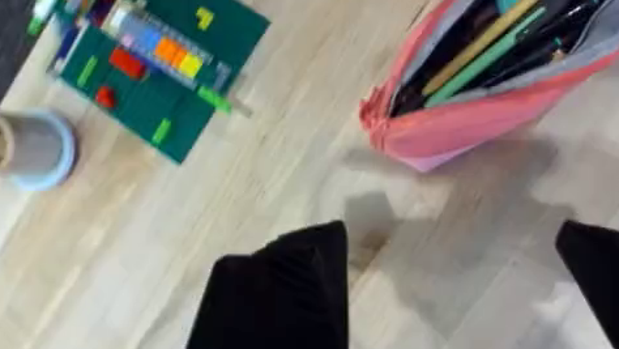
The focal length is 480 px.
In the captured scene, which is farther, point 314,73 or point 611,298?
point 314,73

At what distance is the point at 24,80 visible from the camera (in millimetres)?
514

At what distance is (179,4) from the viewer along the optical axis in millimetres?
467

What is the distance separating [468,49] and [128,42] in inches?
10.88

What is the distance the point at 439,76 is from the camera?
1.223ft

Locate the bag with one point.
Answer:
(519, 71)

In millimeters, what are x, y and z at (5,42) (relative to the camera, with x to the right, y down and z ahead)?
(-972, -421, 1634)

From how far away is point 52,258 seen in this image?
494 mm

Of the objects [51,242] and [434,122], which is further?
[51,242]

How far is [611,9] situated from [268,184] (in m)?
0.301

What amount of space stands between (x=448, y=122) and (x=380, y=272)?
14.7cm

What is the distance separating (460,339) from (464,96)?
0.203 meters

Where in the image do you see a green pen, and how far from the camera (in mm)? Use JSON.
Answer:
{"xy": [486, 63], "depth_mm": 361}

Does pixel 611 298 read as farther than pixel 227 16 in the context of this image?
No

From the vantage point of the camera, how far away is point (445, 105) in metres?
0.332

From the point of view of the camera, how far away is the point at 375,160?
16.35 inches

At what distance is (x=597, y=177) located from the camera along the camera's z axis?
0.368 meters

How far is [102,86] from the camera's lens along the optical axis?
0.475 metres

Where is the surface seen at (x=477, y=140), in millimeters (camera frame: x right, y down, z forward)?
(130, -26, 361)
